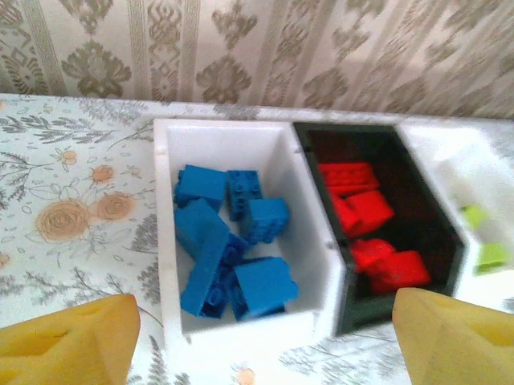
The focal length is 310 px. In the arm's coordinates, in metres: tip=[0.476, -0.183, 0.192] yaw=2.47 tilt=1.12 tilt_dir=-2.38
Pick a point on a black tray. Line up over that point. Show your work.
Black tray: pixel (354, 136)
Where the gripper would land: (205, 377)
Offset right in the picture ≈ 0.120 m
Offset up in the picture ≈ 0.203 m
Picture right, in the arm's axes = (cos(yaw), sin(yaw)) = (cos(2.47), sin(2.47)) = (-0.783, 0.622)
Picture up, in the arm's axes = (-sin(yaw), cos(yaw)) = (-0.622, -0.783)
Move = offset right × picture right + offset up × picture up = 0.120 × (-0.783, 0.622) + 0.203 × (-0.622, -0.783) = (-0.220, -0.084) m
Target = tip + move = (0.476, -0.183) + (-0.220, -0.084) = (0.256, -0.267) m
Length of the move = √((-0.220)² + (-0.084)²) = 0.235 m
Already lined up (within 0.02 m)? 0.235 ≥ 0.02, so no
